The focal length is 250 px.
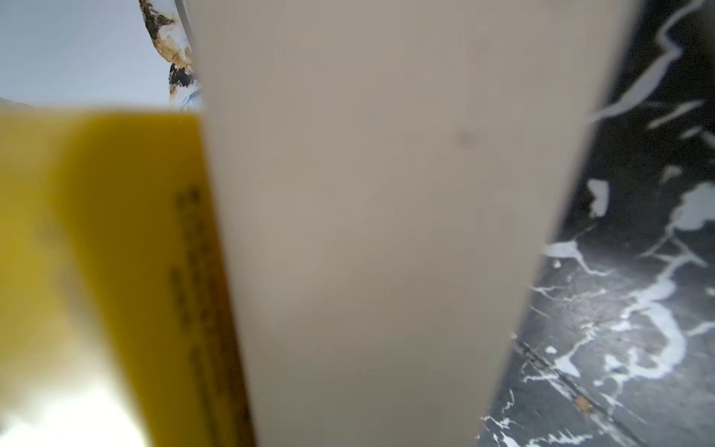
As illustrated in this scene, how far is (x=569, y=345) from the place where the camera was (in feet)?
0.323

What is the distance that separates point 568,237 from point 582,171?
22mm

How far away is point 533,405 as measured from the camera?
120 mm

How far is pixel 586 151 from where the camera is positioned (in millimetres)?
75

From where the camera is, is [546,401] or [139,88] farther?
[139,88]

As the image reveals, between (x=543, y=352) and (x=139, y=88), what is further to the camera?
(x=139, y=88)

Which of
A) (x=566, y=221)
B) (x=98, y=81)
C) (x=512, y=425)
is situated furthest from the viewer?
(x=98, y=81)

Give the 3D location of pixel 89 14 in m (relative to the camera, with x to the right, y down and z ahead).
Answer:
(-0.314, -0.241, 0.304)

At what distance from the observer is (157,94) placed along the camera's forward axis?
378 millimetres

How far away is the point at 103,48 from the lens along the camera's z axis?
0.325m

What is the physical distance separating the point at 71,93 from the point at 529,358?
1.754 feet

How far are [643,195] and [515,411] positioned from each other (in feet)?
0.376

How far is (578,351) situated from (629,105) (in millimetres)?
82

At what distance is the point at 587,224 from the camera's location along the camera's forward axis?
81 mm

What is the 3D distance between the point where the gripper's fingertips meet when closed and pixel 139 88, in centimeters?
47.1

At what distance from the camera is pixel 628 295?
3.12 inches

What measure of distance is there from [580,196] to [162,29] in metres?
0.486

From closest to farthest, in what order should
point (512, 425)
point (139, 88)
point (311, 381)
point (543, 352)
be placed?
point (311, 381) < point (543, 352) < point (512, 425) < point (139, 88)

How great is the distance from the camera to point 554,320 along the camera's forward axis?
99mm

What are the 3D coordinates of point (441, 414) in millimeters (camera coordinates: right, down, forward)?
(23, 43, 61)

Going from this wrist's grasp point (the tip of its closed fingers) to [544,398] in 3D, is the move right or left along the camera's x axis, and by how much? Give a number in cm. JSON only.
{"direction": "right", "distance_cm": 9.0}

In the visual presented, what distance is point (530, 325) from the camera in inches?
4.24

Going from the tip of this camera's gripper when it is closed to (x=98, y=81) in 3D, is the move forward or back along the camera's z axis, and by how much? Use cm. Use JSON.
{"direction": "forward", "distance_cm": 24.0}

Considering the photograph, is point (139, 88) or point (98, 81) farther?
point (139, 88)

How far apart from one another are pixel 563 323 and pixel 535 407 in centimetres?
5.1

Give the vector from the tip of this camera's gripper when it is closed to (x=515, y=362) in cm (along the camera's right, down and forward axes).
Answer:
(8.0, 1.0, 2.5)

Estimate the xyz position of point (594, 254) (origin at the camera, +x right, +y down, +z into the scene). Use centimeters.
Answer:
(8.2, 0.9, 8.3)
